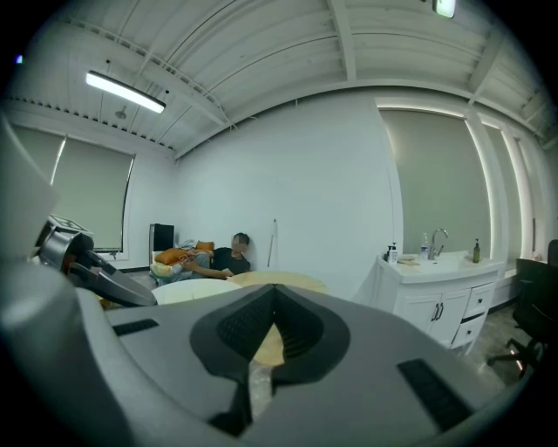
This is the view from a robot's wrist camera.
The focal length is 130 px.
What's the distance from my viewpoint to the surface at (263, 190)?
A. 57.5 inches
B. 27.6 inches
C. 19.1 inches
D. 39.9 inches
A
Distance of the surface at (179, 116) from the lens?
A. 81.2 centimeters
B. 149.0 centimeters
B
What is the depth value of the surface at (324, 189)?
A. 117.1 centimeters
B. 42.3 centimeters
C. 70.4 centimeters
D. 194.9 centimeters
A
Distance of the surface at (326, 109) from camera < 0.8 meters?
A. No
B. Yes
A
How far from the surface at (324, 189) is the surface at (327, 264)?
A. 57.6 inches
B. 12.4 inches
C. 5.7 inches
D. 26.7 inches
D
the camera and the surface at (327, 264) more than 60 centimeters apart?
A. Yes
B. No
A
